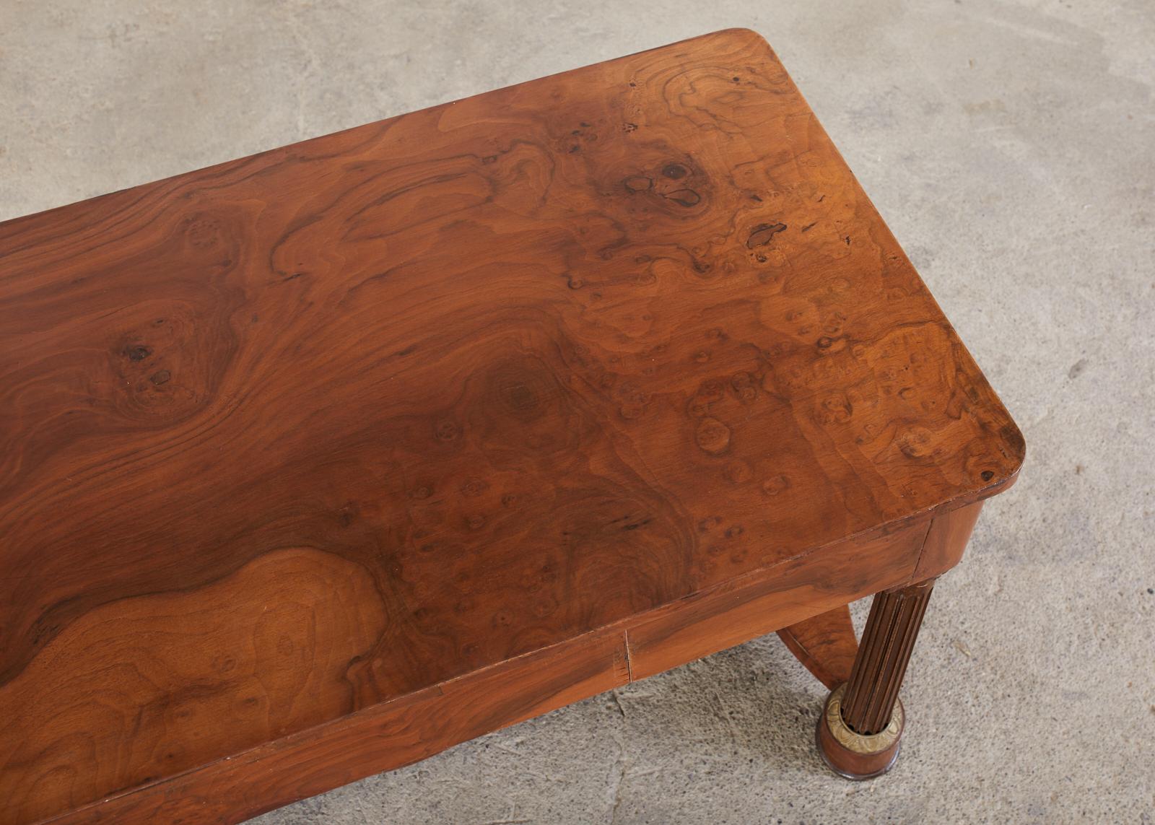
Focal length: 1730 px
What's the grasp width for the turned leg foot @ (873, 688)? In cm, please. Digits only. 7.8
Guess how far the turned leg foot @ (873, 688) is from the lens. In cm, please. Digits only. 205.4
